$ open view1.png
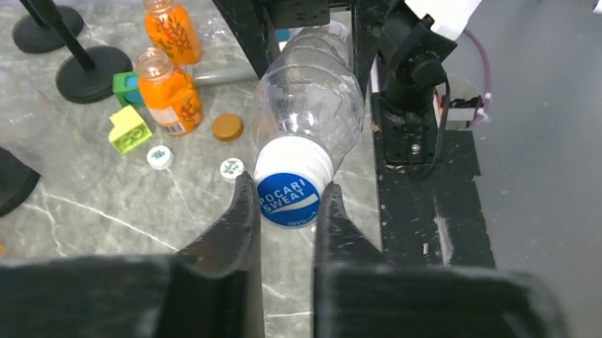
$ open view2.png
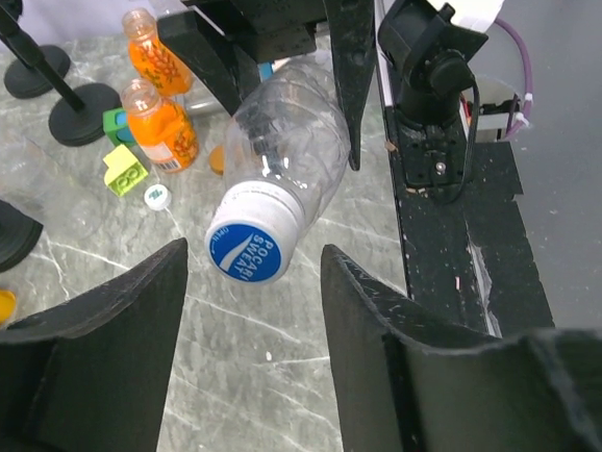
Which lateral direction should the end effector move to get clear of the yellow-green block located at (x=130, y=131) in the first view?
right
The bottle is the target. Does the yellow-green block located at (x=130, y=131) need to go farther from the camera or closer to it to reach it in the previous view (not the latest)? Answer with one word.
closer
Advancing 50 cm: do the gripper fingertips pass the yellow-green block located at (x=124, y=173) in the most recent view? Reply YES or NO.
YES
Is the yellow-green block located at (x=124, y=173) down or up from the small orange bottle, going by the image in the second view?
down
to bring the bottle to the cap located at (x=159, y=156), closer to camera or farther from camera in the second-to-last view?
farther
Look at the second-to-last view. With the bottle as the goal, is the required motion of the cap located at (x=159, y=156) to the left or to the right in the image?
right
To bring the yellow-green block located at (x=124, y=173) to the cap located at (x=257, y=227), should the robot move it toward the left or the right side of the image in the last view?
right
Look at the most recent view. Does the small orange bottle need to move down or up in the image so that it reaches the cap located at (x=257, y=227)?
down
